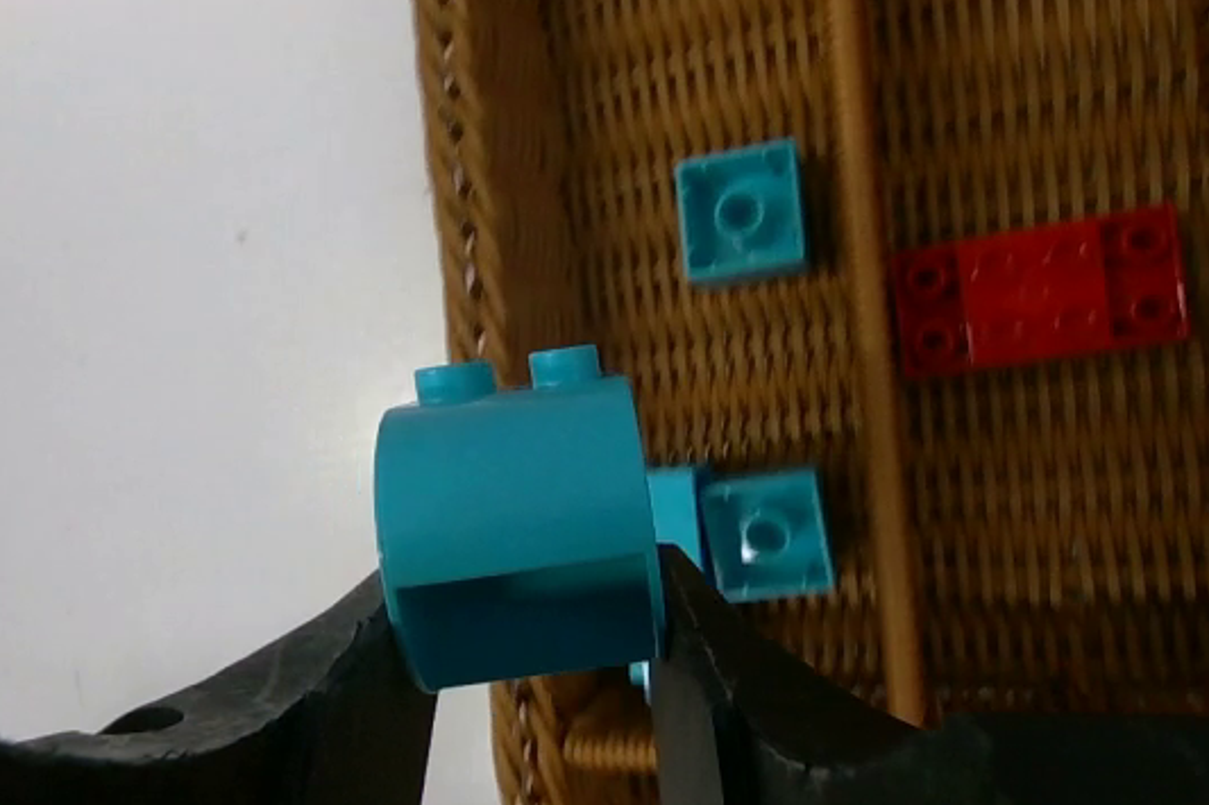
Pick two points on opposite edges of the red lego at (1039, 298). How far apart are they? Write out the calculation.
True size ~ 3.1 cm
Opposite edges: (1028, 230), (1050, 358)
Size in pixels = sqrt((1050 - 1028)**2 + (358 - 230)**2) = 130 px
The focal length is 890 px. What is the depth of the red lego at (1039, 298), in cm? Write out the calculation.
Distance = focal length * true size / size in pixels = 890 * 3.1 / 130 = 21.2 cm
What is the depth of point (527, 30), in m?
0.25
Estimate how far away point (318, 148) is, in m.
0.31
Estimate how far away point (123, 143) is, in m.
0.34
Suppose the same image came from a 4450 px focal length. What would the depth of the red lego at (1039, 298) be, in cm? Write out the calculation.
Distance = focal length * true size / size in pixels = 4450 * 3.1 / 130 = 106.1 cm
